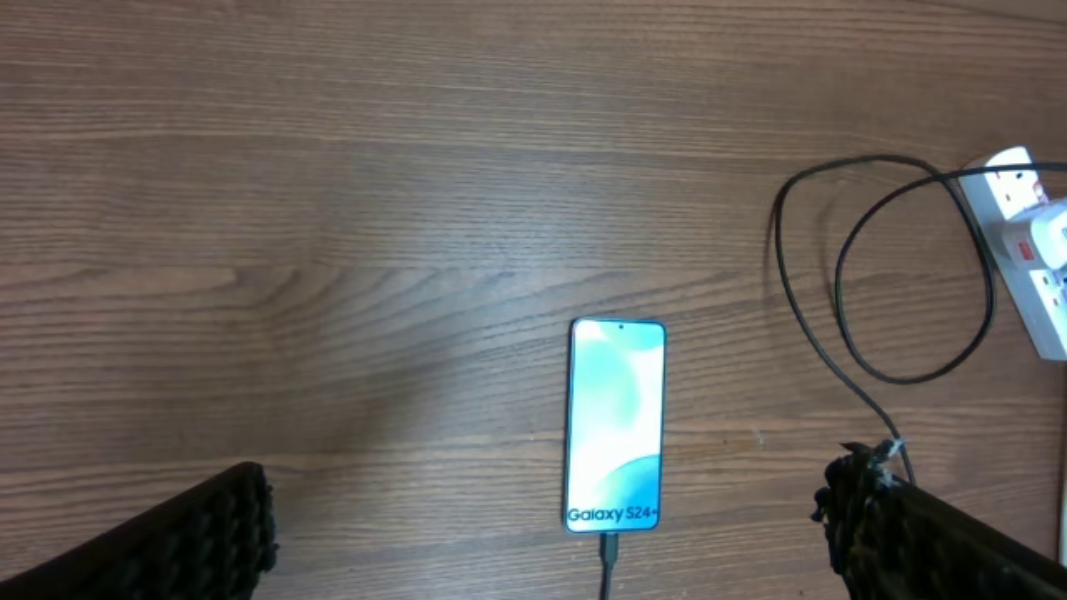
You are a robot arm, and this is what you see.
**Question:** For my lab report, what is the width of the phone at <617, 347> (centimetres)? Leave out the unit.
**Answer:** 7.3

